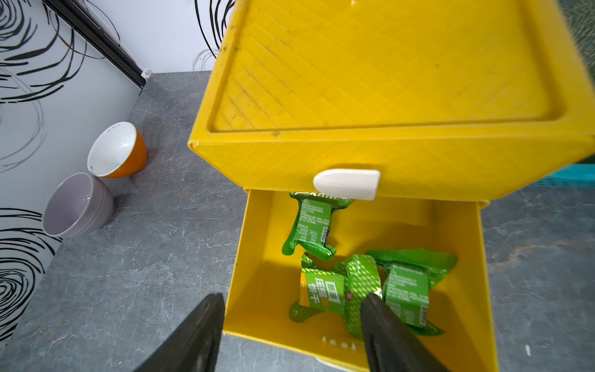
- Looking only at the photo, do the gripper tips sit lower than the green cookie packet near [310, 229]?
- Yep.
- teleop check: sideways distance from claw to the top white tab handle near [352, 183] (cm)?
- 3.5cm right.
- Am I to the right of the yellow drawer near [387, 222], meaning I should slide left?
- Nope.
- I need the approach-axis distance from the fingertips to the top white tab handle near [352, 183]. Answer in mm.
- About 48mm.
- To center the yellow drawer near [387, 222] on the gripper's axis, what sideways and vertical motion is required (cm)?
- 9.6cm right and 3.9cm down.
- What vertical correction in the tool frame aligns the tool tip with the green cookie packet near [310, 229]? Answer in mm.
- 45mm down.
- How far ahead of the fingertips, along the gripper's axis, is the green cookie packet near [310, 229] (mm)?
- About 109mm.
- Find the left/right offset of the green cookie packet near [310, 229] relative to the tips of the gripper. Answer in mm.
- 18mm right.
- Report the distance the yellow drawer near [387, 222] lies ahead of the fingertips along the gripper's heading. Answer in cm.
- About 11.2cm.
